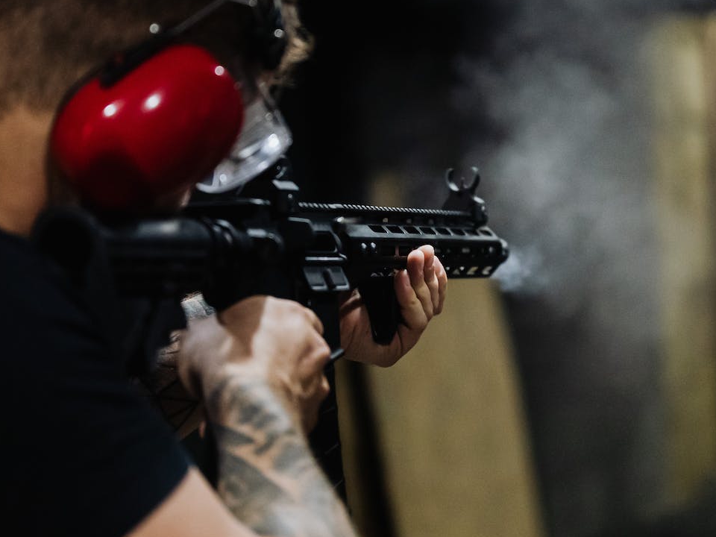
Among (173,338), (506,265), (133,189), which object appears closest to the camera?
(133,189)

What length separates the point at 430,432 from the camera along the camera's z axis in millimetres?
3944

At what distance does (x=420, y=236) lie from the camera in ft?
5.21

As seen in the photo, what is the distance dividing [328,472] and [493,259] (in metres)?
0.36

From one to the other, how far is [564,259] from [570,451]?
0.77 m

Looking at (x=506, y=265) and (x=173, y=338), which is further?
(x=506, y=265)

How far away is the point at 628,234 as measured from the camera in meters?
5.68

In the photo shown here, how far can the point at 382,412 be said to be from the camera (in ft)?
12.2

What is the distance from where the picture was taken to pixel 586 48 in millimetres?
5315

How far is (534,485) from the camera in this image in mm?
4566

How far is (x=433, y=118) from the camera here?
4.63 meters

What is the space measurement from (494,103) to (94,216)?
3.96 metres

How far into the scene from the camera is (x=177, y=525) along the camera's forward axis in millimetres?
789

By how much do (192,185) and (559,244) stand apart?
14.4 ft

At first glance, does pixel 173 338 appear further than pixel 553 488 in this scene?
No

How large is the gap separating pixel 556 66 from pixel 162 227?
14.2ft

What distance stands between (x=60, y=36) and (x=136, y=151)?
3.6 inches

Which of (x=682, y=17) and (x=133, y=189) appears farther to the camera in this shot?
(x=682, y=17)

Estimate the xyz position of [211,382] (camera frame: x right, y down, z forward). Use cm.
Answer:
(-10, 8, 96)

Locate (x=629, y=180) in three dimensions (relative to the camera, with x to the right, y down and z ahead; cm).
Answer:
(119, -38, 568)

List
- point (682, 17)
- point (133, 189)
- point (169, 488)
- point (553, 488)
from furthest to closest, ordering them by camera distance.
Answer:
point (682, 17), point (553, 488), point (133, 189), point (169, 488)

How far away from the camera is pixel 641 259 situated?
5796mm

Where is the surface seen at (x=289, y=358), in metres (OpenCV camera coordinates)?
(-0.05, 0.07, 0.99)
